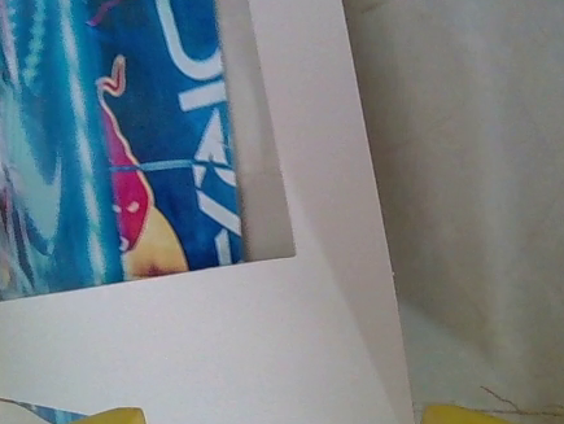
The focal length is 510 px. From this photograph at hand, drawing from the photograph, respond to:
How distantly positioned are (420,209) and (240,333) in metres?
0.06

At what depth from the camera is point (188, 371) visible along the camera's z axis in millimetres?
148

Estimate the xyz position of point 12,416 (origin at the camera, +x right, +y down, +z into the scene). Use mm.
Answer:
(-140, 106, 254)

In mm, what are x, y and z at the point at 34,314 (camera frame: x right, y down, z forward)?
(-107, 44, 215)

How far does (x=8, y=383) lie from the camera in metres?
0.25

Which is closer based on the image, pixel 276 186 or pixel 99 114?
pixel 276 186

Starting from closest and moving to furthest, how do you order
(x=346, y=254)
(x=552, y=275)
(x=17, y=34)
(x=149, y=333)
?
(x=552, y=275), (x=346, y=254), (x=149, y=333), (x=17, y=34)

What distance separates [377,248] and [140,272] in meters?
0.09

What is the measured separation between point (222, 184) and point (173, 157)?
2.0cm

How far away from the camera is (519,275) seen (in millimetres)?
88

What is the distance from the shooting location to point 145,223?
152 mm

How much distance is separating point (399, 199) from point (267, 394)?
63 millimetres

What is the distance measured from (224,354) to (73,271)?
0.08 m

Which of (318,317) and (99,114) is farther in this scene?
(99,114)

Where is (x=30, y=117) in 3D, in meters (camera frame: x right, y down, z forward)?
(-0.094, -0.035, 0.190)

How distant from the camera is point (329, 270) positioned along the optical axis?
0.360ft

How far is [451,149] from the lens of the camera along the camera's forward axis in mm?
93

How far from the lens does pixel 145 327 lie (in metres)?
0.16

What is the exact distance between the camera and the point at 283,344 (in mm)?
122

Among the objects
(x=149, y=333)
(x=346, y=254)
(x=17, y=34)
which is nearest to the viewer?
(x=346, y=254)

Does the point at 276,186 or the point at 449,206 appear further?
the point at 276,186

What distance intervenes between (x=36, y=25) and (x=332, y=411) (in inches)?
6.27

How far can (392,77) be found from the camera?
0.322 feet
